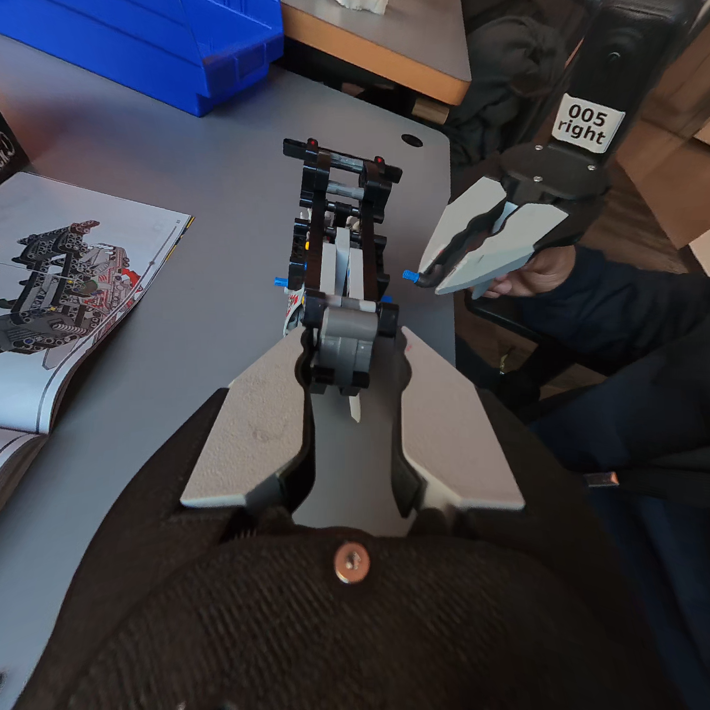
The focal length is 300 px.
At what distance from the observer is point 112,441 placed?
15.9cm

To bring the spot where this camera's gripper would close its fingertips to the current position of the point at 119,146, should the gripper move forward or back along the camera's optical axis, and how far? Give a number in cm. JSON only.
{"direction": "forward", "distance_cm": 12.7}

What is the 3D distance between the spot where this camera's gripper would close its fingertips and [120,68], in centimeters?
41.5

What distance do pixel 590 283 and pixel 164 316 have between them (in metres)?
0.37

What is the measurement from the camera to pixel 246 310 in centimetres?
22.3

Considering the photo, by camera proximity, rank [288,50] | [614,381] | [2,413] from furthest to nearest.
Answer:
[288,50], [614,381], [2,413]

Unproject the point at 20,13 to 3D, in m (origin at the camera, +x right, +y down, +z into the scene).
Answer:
(-0.335, -0.342, 0.298)

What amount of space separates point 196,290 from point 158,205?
0.10 meters

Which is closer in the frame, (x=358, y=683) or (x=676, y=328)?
(x=358, y=683)

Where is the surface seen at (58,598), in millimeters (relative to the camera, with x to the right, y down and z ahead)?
(-125, 102, 125)

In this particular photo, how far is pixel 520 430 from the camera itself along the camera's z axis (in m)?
0.08

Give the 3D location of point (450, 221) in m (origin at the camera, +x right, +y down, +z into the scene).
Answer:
(0.063, -0.087, 0.195)

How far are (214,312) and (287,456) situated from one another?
0.17 metres

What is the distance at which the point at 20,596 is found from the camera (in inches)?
4.83

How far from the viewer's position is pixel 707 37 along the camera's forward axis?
3.56 metres

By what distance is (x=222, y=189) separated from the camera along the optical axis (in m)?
0.28

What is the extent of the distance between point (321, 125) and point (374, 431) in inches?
16.58

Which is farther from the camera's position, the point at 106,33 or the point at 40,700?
the point at 106,33

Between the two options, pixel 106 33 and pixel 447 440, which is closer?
pixel 447 440

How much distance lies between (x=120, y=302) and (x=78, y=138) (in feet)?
0.66

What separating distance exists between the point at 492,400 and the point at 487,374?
317 millimetres

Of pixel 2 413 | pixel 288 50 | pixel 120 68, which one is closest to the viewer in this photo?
pixel 2 413

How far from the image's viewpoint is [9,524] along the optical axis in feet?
0.44

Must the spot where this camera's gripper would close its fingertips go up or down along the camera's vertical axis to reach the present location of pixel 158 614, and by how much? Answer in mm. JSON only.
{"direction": "down", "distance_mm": 53}

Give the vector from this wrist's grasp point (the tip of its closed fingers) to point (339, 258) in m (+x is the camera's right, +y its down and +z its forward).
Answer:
(-0.008, -0.036, 0.004)

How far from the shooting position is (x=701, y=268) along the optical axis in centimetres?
210.3

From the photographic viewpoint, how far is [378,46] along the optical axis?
1.405 ft
